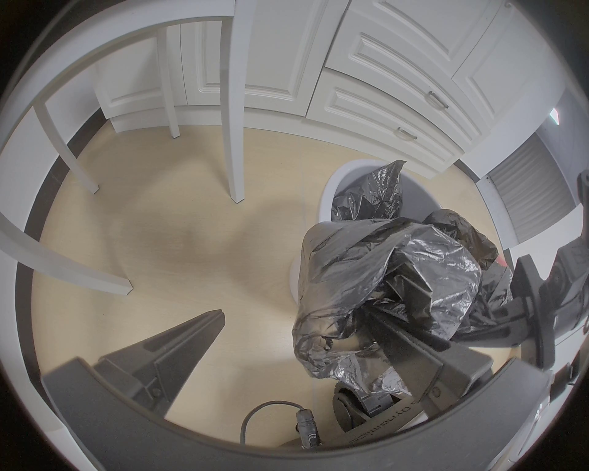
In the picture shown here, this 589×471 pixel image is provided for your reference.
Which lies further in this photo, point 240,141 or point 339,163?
point 339,163

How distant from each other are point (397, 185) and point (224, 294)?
1.124 feet

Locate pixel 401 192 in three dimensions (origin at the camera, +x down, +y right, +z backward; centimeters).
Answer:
(-5.8, 14.0, -18.0)

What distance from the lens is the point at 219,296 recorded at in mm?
285

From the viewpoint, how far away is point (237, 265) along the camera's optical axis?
317 mm

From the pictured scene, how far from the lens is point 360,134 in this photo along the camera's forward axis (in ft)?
1.691

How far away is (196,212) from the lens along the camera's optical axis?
0.337 metres

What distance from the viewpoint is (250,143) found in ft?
1.542

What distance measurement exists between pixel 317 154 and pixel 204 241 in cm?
45.9

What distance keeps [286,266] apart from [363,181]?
0.234 meters

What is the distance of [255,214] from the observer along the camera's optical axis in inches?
14.63

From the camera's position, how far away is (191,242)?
309 mm

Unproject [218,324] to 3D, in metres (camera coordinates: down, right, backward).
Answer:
(0.056, -0.048, -0.088)

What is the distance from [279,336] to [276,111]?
2.092 feet

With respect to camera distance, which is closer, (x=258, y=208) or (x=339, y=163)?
(x=258, y=208)

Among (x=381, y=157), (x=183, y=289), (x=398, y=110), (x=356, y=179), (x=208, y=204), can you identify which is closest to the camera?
(x=356, y=179)

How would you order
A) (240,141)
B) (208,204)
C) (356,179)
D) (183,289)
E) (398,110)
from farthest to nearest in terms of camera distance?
(398,110), (208,204), (183,289), (240,141), (356,179)

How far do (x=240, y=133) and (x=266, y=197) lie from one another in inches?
7.62

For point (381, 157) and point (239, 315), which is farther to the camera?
point (381, 157)

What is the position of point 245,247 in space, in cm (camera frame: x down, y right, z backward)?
(2.4, -10.6, -33.6)

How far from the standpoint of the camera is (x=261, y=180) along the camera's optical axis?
0.417m

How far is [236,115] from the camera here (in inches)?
7.23

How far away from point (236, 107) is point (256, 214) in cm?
23.5
